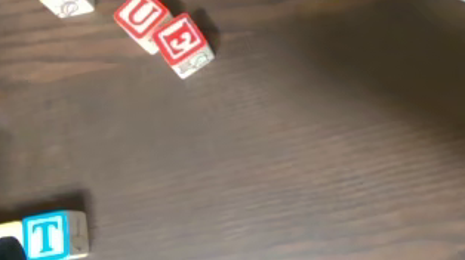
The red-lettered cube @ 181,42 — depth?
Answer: Depth: 330 millimeters.
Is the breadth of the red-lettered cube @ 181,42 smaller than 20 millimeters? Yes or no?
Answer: no
